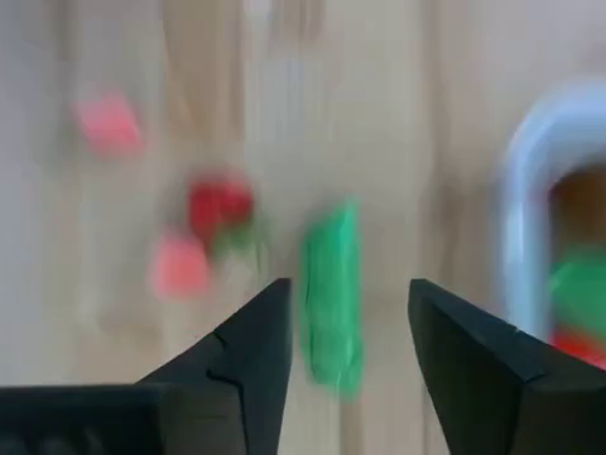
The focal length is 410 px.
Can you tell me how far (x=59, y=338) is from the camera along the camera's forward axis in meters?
0.212

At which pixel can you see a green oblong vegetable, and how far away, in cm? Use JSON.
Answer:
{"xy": [331, 297], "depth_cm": 18.8}

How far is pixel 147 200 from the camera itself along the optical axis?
21.3cm

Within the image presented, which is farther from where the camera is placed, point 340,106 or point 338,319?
point 340,106

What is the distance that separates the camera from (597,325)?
0.193 meters

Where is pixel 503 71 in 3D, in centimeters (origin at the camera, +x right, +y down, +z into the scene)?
(10.8, -8.4, 21.4)

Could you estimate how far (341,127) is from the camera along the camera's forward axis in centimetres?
21.4

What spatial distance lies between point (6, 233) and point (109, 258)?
5.3 centimetres

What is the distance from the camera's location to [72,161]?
0.214m

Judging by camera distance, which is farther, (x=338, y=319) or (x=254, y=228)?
(x=254, y=228)

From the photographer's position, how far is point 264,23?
21.6 centimetres

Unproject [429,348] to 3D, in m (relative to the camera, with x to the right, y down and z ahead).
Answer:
(0.029, 0.027, 0.090)

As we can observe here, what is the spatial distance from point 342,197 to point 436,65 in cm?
8.7

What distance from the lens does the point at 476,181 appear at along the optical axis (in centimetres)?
21.2

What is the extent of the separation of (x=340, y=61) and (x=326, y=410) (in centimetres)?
18.2

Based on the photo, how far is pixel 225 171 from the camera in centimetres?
21.3

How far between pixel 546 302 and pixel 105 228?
0.229 metres

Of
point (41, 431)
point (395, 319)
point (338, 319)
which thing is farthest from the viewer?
point (395, 319)
